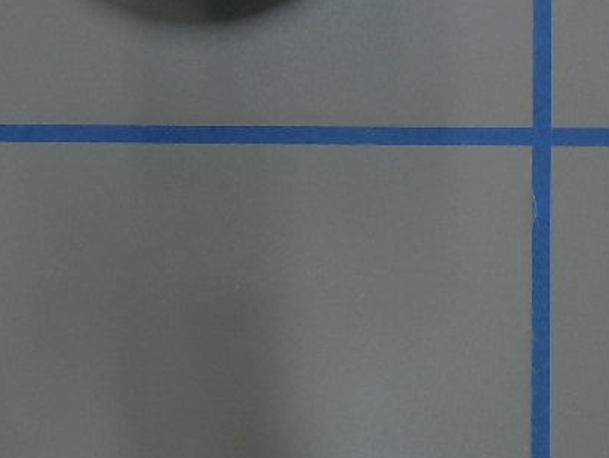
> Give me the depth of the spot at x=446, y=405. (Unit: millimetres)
around 381 mm
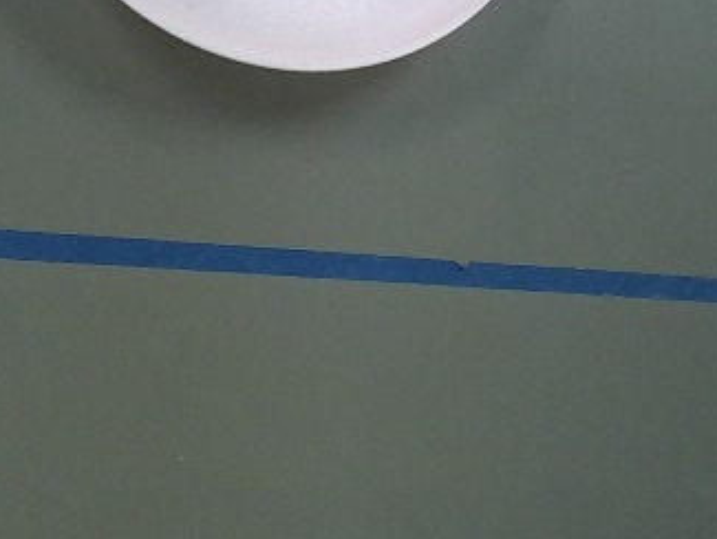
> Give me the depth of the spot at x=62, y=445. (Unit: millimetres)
around 344 mm
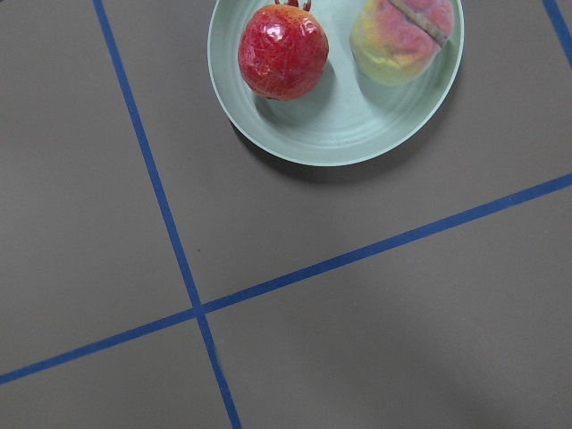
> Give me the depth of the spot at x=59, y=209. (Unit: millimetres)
around 448 mm
